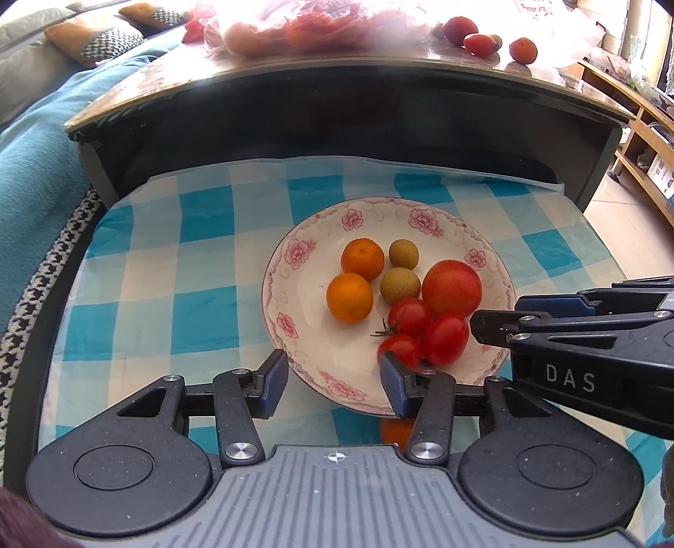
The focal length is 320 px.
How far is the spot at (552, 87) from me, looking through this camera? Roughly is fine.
Estimated at 0.21 metres.

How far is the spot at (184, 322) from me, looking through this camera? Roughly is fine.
Estimated at 0.23 metres.

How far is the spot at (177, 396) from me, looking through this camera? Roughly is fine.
Estimated at 0.08 metres.

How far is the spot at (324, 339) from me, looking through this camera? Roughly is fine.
Estimated at 0.22 metres.

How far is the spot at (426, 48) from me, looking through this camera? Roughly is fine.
Estimated at 0.24 metres.

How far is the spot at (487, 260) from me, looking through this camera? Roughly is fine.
Estimated at 0.24 metres.

